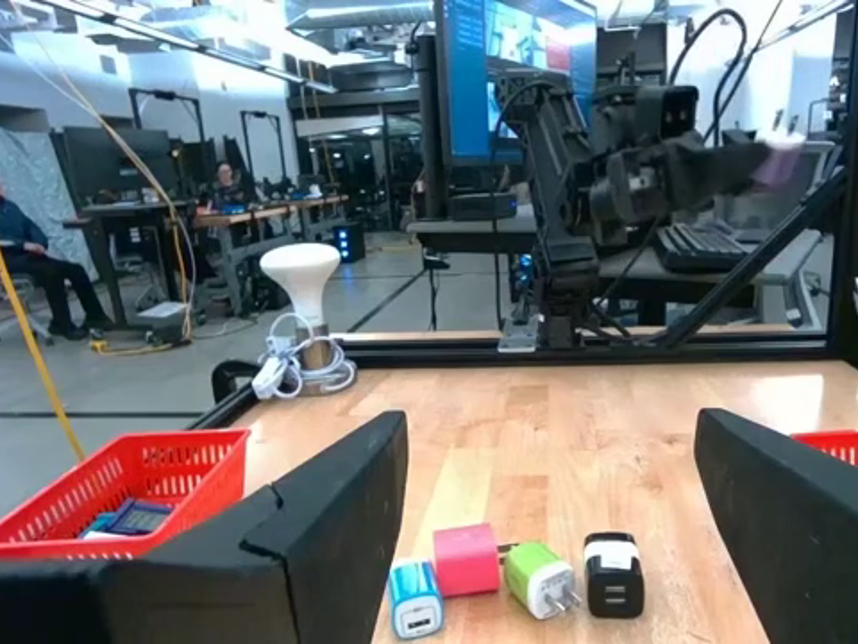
- the blue charger located at (413, 591) alignment move from the gripper axis: Left by 5.9 centimetres; down by 20.6 centimetres.
- the pink charger located at (465, 551) offset from the gripper tips along pointing direction: 19.8 centimetres.
- the blue charger located at (413, 591) along-axis offset from the fingertips: 17.0 centimetres.
- the pink charger located at (465, 551) offset from gripper (L/R): Left by 3.0 centimetres.
